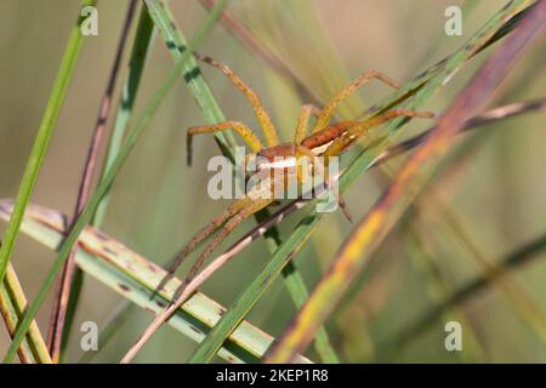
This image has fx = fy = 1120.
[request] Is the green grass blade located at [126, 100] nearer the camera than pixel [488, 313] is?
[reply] Yes.
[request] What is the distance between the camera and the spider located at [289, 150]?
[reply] Roughly 13.9 cm.
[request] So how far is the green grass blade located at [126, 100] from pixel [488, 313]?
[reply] Roughly 7.4 cm.
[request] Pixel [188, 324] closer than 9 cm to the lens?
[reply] No.
